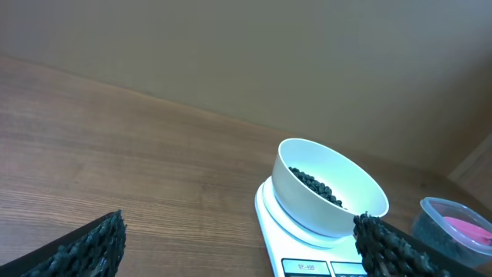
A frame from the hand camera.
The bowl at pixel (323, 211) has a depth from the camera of 0.289 meters.
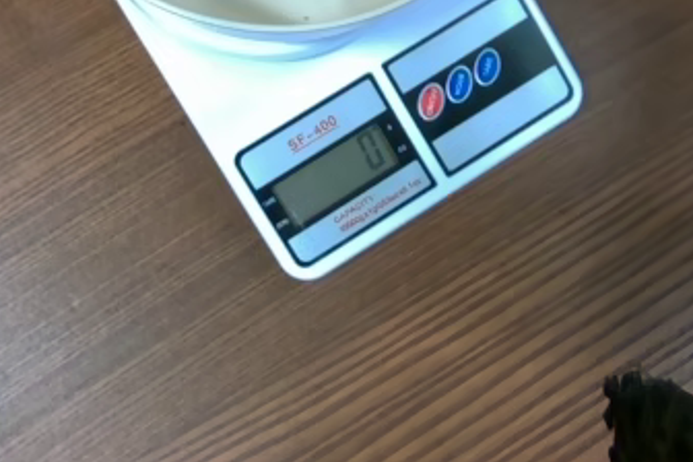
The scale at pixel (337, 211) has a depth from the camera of 0.280 meters.
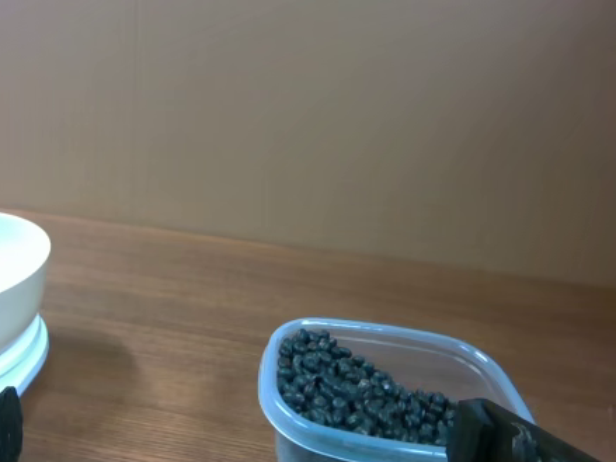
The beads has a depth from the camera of 0.288 meters.
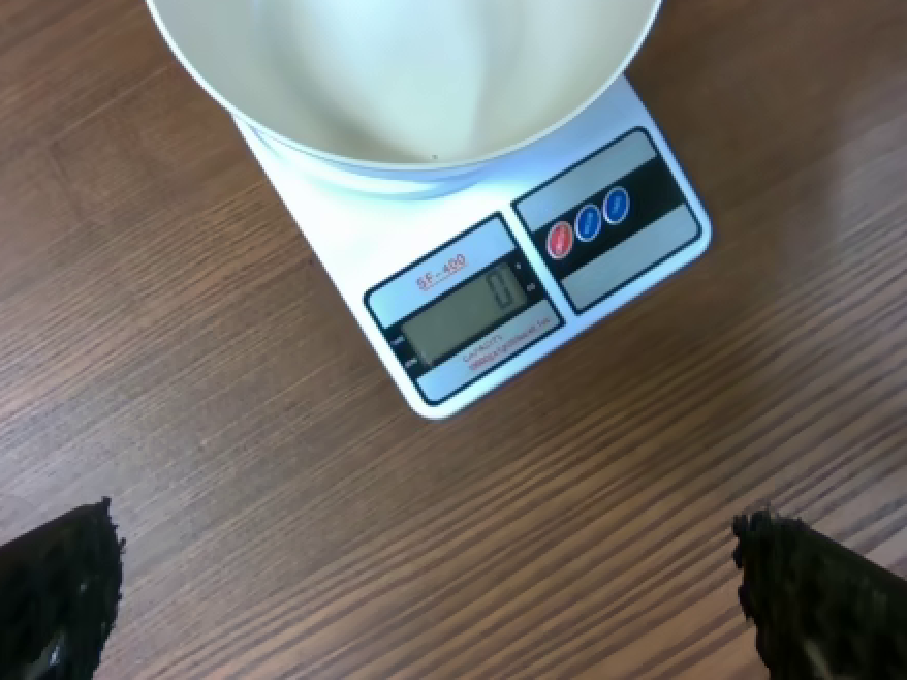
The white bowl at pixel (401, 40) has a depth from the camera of 0.267 meters.
